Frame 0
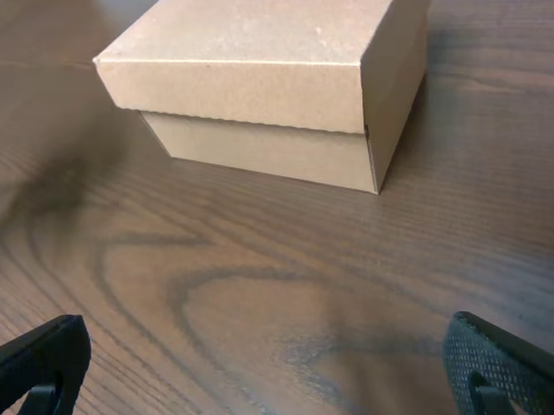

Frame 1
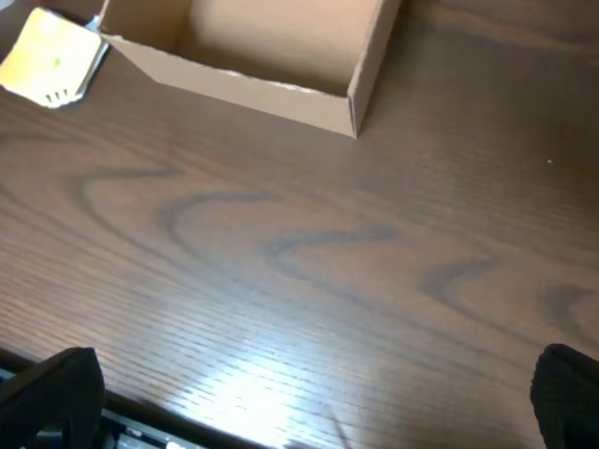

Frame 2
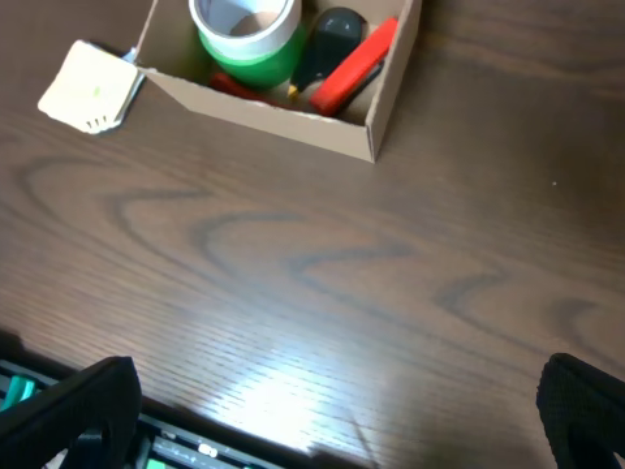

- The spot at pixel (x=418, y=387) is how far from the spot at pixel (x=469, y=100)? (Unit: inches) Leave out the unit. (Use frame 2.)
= 10.2
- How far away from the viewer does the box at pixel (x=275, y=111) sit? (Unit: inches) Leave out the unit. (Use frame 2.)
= 12.2
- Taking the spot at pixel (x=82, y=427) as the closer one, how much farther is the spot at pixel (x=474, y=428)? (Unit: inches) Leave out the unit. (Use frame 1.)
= 10.1
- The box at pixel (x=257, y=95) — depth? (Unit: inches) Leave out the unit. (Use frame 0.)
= 8.3
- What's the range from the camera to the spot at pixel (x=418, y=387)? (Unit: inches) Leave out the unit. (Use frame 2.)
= 14.1
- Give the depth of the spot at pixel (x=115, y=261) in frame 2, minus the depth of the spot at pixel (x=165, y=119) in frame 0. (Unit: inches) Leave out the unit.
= 5.3
